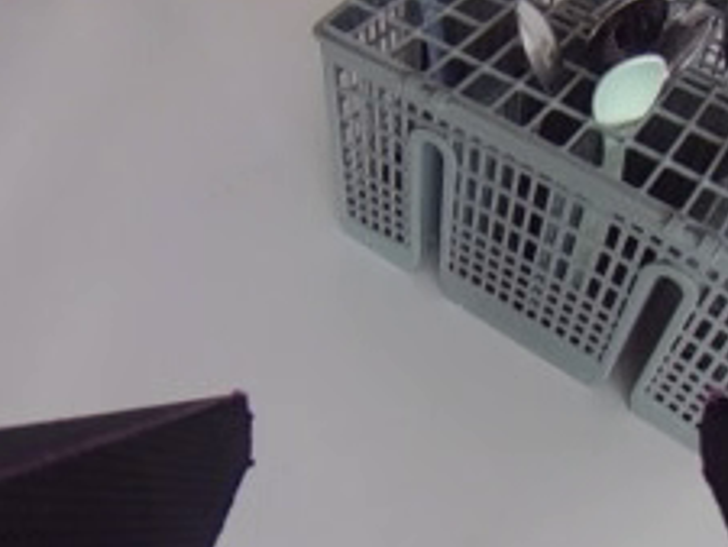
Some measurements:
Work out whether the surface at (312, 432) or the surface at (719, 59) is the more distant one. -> The surface at (312, 432)
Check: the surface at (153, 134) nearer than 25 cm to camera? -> No
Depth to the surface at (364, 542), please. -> 27.4 cm
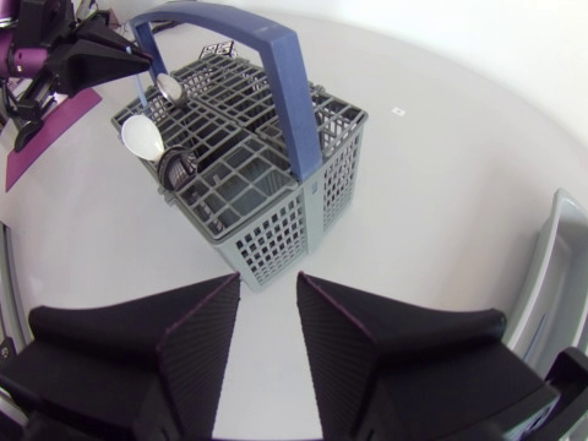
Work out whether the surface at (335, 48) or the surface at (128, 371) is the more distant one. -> The surface at (335, 48)
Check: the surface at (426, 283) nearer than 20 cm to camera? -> No
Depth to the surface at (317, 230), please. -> 24.2 cm
